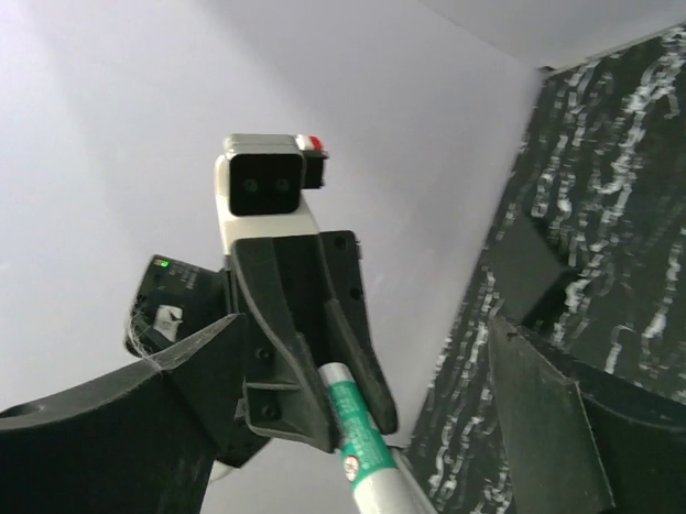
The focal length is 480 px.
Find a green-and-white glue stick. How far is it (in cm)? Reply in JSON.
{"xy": [385, 505], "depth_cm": 16.7}
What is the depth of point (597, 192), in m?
0.61
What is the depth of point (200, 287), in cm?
31.7
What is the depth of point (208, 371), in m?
0.11
